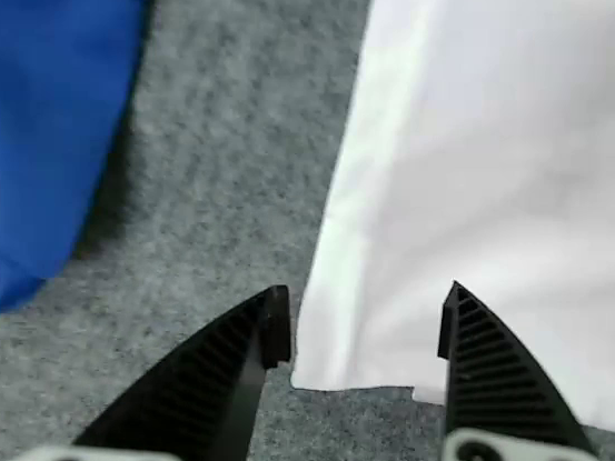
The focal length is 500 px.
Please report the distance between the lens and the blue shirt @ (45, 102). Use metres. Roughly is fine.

~0.14 m.

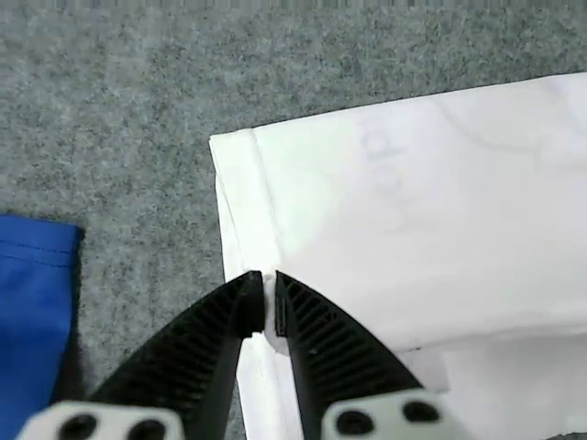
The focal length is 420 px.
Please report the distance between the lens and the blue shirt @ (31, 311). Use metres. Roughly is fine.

~0.18 m.

